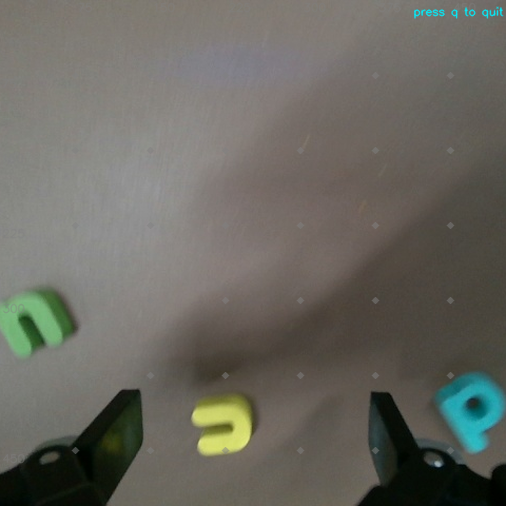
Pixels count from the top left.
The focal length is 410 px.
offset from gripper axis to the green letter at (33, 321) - 9.7 centimetres left / 3.0 centimetres up
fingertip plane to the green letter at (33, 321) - 1.3 centimetres
